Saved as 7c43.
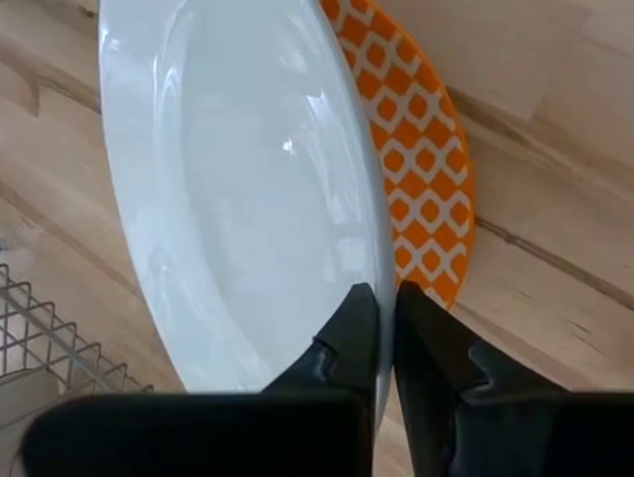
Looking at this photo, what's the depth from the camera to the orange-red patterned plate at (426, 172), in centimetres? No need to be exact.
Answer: 19 centimeters
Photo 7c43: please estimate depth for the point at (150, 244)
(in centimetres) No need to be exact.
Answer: 23 centimeters
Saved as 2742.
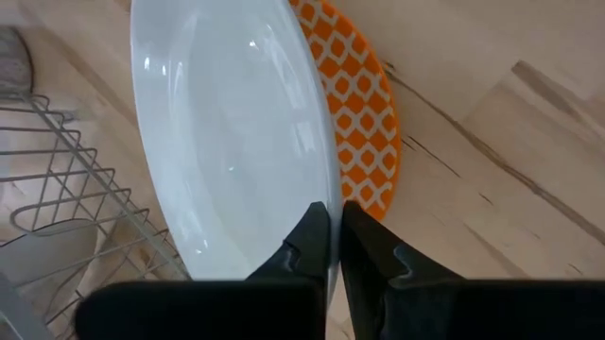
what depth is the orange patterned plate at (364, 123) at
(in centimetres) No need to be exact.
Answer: 19 centimeters
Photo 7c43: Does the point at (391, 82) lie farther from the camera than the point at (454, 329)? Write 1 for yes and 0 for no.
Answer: 1
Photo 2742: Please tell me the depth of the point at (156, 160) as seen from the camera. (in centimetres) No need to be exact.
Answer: 21 centimeters
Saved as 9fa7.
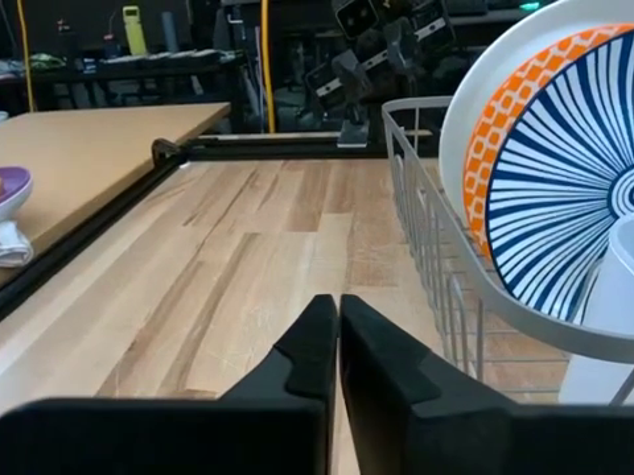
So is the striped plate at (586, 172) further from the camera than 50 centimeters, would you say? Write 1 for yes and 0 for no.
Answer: 0
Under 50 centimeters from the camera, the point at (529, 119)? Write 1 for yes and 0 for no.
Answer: 1
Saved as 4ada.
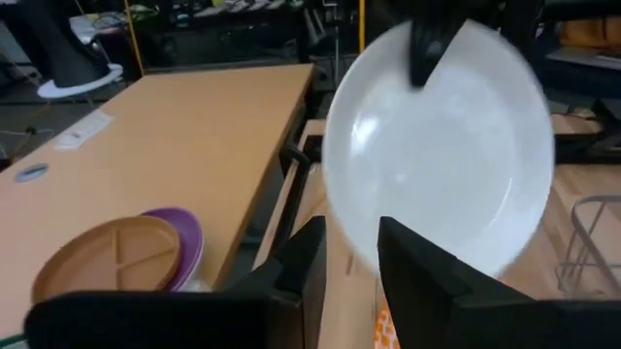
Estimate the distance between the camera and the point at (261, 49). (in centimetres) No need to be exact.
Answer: 209 centimeters
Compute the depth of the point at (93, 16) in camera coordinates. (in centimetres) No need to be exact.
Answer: 213 centimeters
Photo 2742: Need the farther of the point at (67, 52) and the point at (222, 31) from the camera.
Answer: the point at (67, 52)
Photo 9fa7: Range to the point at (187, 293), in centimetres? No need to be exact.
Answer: 41 centimeters
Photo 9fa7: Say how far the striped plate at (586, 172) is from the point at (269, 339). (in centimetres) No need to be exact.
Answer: 27 centimeters
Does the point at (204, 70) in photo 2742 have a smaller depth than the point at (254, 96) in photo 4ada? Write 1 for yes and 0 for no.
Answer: 1
